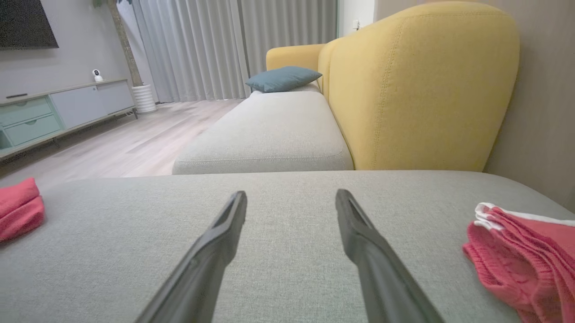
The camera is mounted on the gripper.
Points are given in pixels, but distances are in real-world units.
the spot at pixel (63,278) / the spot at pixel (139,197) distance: 17.7 centimeters.
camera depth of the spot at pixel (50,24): 206.5 centimeters.
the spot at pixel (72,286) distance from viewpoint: 24.4 centimeters.
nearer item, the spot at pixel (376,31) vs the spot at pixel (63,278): The spot at pixel (63,278).
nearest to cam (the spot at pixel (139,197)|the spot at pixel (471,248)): The spot at pixel (471,248).
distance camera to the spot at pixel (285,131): 74.1 centimeters.
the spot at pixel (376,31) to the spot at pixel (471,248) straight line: 55.0 centimeters.
